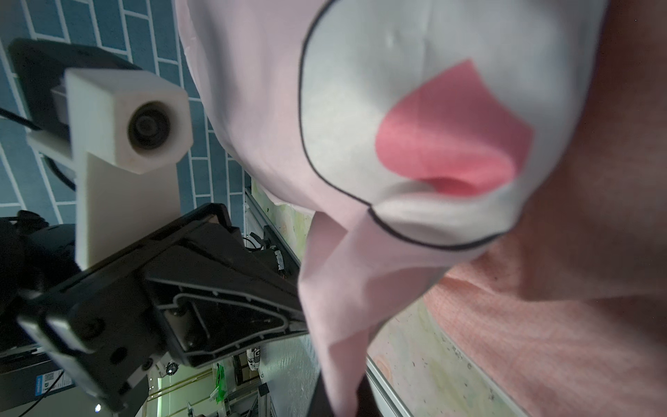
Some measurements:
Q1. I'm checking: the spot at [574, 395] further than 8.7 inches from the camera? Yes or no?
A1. No.

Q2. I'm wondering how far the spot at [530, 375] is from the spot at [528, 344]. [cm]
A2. 1.6 centimetres.

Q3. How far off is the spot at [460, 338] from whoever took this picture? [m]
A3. 0.155 metres.

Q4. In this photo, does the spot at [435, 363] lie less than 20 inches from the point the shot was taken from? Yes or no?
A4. Yes.

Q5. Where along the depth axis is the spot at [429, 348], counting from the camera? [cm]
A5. 18.3 centimetres.

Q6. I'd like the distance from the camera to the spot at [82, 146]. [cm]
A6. 8.9 centimetres.

